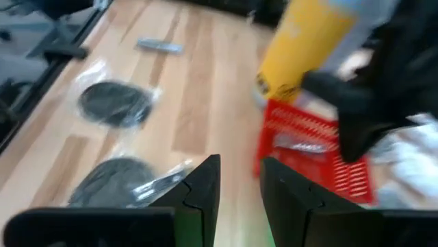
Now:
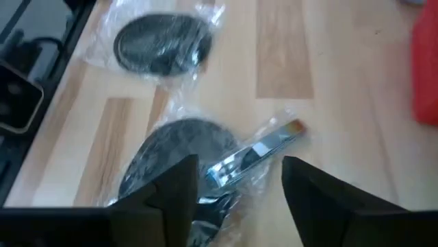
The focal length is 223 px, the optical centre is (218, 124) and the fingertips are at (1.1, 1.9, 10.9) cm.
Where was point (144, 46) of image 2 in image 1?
[104, 104]
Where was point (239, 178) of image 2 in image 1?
[151, 196]
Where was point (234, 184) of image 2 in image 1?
[147, 199]
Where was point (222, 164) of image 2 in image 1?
[142, 187]
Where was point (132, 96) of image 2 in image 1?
[88, 137]
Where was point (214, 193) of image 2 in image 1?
[135, 203]
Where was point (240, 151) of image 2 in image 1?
[155, 181]
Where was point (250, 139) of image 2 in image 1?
[162, 175]
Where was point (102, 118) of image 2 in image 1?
[62, 148]
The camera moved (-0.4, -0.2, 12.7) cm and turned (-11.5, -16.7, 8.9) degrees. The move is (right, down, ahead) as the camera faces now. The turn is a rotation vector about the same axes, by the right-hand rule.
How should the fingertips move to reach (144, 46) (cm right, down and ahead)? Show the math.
Same point in image 1: (104, 104)
Lens distortion: small
With the camera's turn undone = (104, 104) rotated by (11.5, 16.7, -8.9) degrees = (170, 74)
Shift in y = 74 - 46 = 28 px
Pixels from centre = 74 - 124 = -50 px
Depth = (focal length * move down - pixels from centre * move ahead) / shift = (223 * (-0.2) - (-50) * 12.7) / 28 = (-44.6 - (-635)) / 28 = 590.4 / 28 = 21.1 cm
Right of the camera ~ -7.1 cm
Down from the camera ~ -7.5 cm
From the fingertips = (right, down, depth) - fingertips = (-7.1, -7.5, 21.1) - (1.1, 1.9, 10.9) = (-8.2, -9.4, 10.2) cm
Would closing now pinch that exact spot? no
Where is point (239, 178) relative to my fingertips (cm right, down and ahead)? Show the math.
Same point in image 1: (151, 196)
Lens distortion: small
With the camera's turn undone = (151, 196) rotated by (11.5, 16.7, -8.9) degrees = (227, 151)
Shift in y = 151 - 178 = -27 px
Pixels from centre = 151 - 124 = 27 px
Depth = (focal length * move down - pixels from centre * move ahead) / shift = (223 * (-0.2) - 27 * 12.7) / (-27) = (-44.6 - 342.9) / (-27) = -387.5 / (-27) = 14.4 cm
Right of the camera = (x - centre x) * depth / focal length = (239 - 218) * 14.4 / 223 = 1.4 cm
Down from the camera = (y - centre y) * depth / focal length = (178 - 124) * 14.4 / 223 = 3.5 cm
From the fingertips = (right, down, depth) - fingertips = (1.4, 3.5, 14.4) - (1.1, 1.9, 10.9) = (0.3, 1.6, 3.5) cm
Would closing now pinch that exact spot? no
